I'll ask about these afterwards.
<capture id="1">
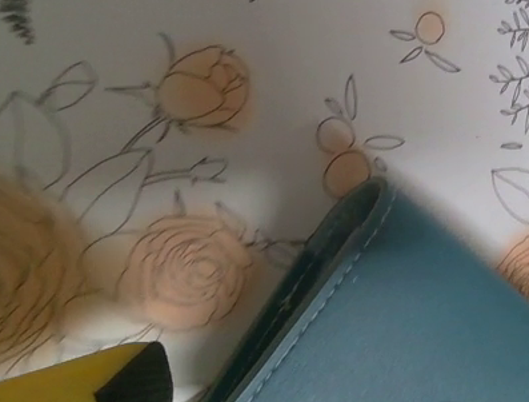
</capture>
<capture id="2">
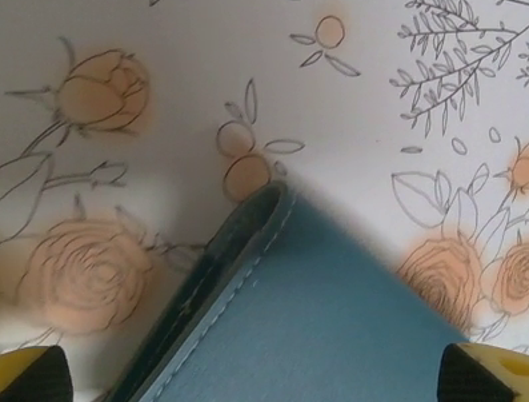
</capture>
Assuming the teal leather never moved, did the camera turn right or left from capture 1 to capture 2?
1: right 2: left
1: right

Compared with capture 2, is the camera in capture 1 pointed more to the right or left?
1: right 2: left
2: left

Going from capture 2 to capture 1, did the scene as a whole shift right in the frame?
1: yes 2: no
1: yes

